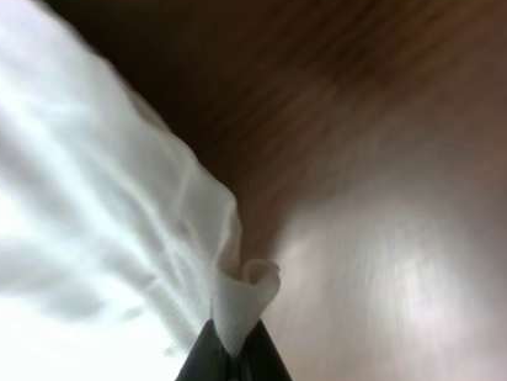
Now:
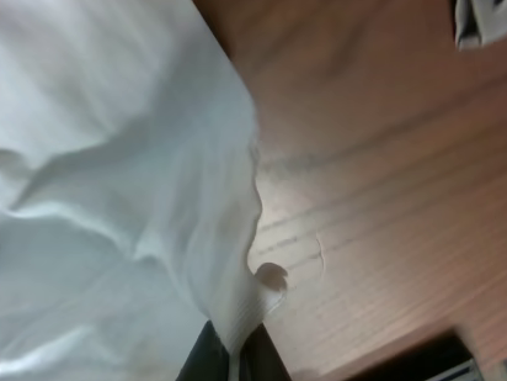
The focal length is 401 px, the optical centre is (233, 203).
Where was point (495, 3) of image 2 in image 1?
out of view
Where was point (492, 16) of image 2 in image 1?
out of view
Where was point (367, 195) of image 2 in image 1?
out of view
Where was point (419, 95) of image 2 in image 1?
out of view
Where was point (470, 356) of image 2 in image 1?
out of view
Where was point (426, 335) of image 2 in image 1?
out of view
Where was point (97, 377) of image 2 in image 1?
out of view
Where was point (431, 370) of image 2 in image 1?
out of view
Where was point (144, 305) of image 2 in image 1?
out of view
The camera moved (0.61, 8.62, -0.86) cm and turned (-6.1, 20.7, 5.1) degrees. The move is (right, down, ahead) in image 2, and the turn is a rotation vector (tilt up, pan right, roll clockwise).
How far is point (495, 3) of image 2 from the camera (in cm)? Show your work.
In image 1: out of view, so can't triangulate
Depth ≈ 14.8 cm
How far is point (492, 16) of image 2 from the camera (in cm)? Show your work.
In image 1: out of view, so can't triangulate
Depth ≈ 15.1 cm
